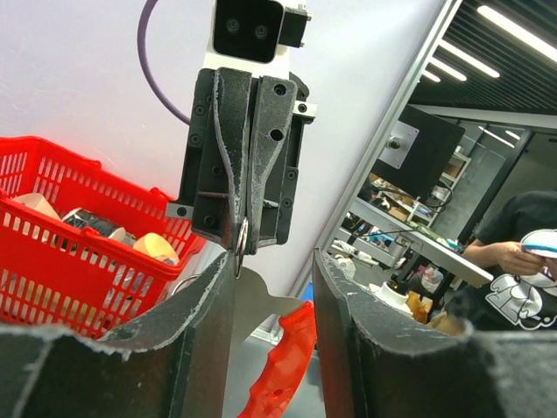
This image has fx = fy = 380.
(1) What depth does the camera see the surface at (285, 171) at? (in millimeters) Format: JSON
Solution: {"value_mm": 239}
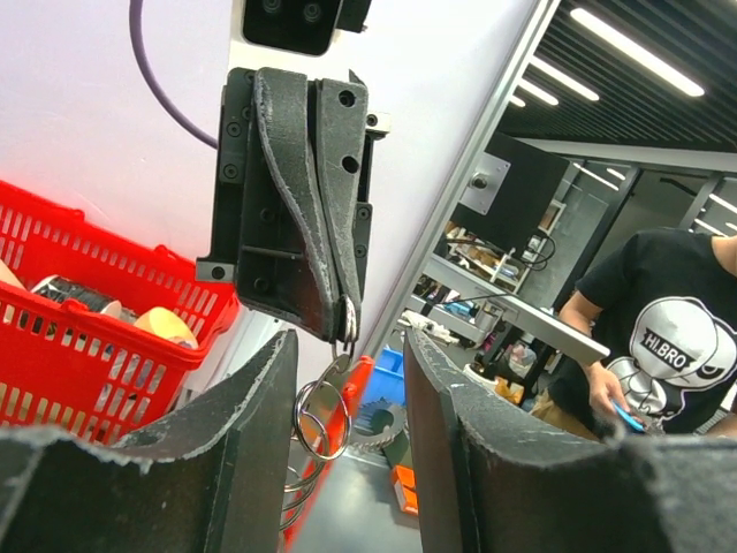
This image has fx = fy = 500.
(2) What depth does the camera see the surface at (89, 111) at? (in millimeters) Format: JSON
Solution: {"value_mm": 766}
